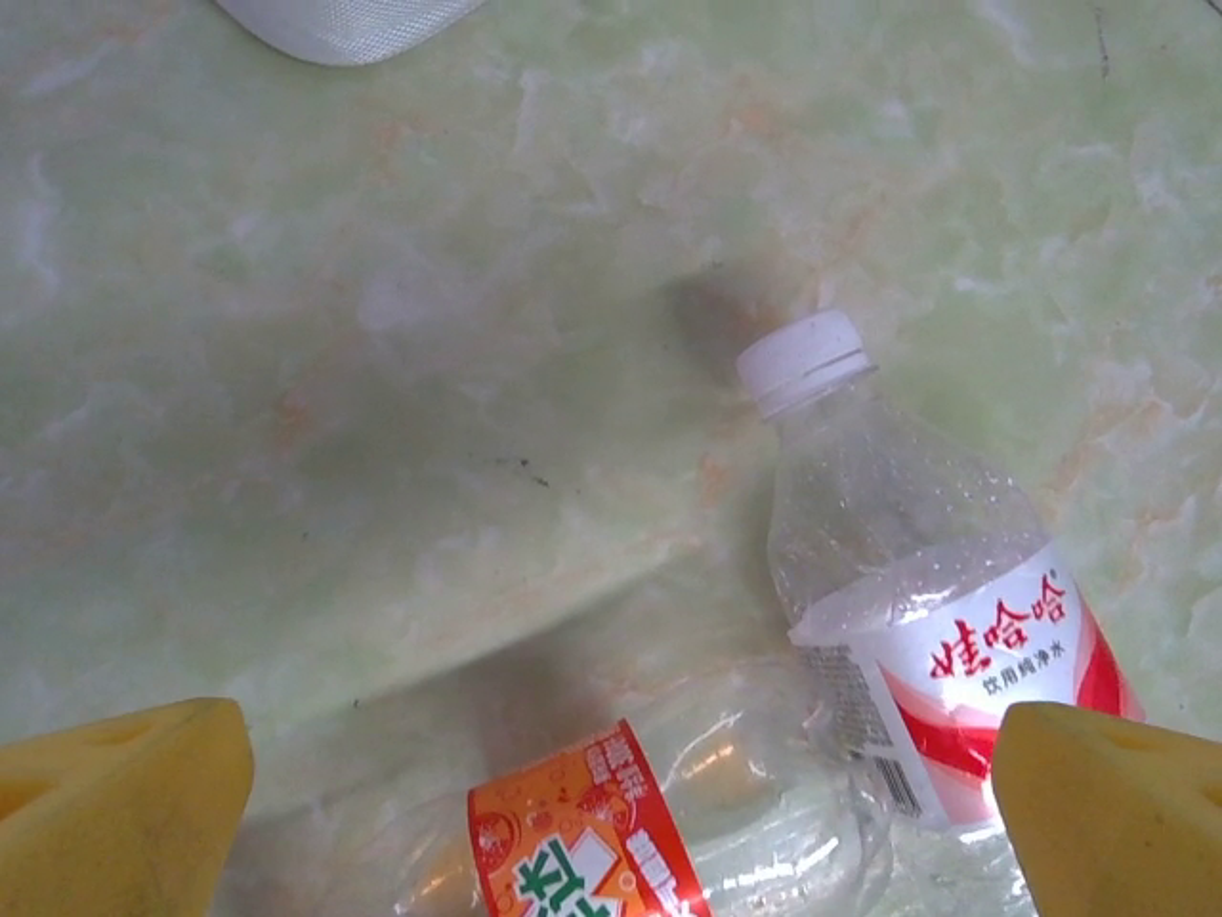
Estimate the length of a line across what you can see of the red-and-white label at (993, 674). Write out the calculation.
True size: about 6.3 cm
Opposite edges: (850, 746), (1096, 623)
Size in the image = sqrt((1096 - 850)^2 + (746 - 623)^2) = 275 px
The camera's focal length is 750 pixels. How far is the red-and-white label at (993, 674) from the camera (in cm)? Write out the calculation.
Depth = focal length * true size / size in the image = 750 * 6.3 / 275 = 17.2 cm
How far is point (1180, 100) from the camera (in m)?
0.262
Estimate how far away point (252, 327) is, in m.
0.213
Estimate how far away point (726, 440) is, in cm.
22.5
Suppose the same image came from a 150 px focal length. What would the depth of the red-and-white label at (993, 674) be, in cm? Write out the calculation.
Depth = focal length * true size / size in the image = 150 * 6.3 / 275 = 3.4 cm
